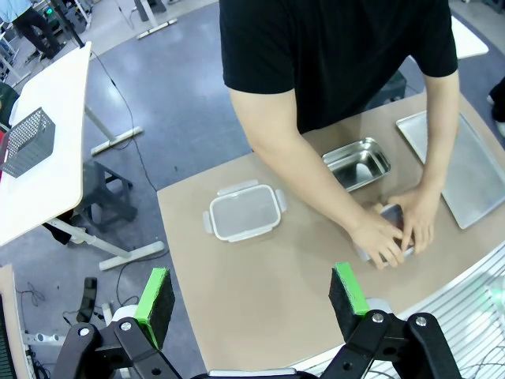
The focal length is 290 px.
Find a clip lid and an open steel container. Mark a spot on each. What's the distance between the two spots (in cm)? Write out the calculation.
Clip lid: at (243, 212), depth ≈ 79.6 cm
Open steel container: at (356, 164), depth ≈ 81.4 cm
Difference across the image ≈ 36.3 cm
Depth difference = 81.4 - 79.6 = 1.8 cm
Total distance = √(difference across the image² + depth difference²) = √(36.3² + 1.8²) = 36.3 cm
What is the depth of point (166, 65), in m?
2.483
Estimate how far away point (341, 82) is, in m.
0.608
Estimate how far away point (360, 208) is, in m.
0.606
